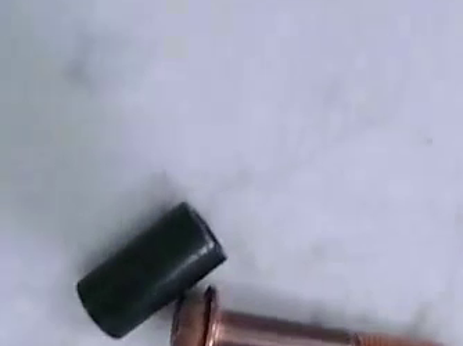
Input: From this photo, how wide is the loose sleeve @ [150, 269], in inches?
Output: Just about 0.7 in.
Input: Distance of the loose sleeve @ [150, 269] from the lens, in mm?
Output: It's about 133 mm away.
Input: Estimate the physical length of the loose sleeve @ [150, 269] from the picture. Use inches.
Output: Roughly 1.3 in.
